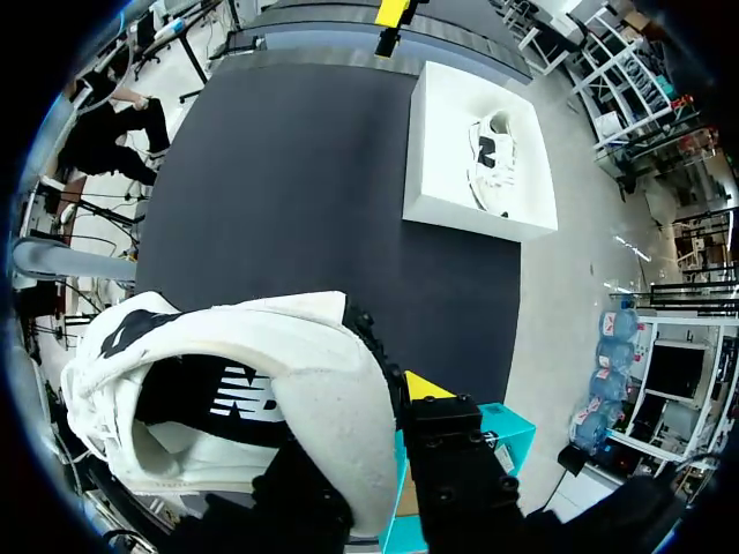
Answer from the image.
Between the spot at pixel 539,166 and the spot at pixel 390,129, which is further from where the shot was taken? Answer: spot at pixel 390,129
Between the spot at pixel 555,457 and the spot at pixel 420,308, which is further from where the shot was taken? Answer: spot at pixel 555,457
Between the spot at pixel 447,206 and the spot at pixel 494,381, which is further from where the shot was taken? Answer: spot at pixel 494,381
